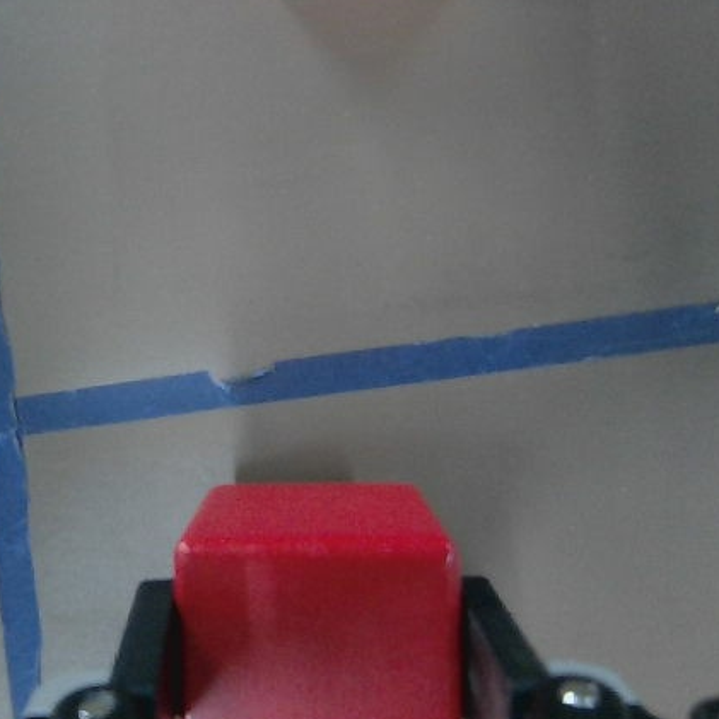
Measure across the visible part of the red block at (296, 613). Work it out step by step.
Actual size: about 4.9 cm
Opposite edges: (181, 613), (458, 613)
Size in pixels = 458 - 181 = 277 px
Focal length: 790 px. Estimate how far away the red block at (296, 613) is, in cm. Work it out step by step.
Distance from the camera = focal length * actual size / size in pixels = 790 * 4.9 / 277 = 14.0 cm
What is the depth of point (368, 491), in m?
0.178
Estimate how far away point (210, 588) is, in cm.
14.3
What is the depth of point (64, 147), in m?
0.200
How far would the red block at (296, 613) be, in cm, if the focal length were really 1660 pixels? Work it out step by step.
Distance from the camera = focal length * actual size / size in pixels = 1660 * 4.9 / 277 = 29.4 cm
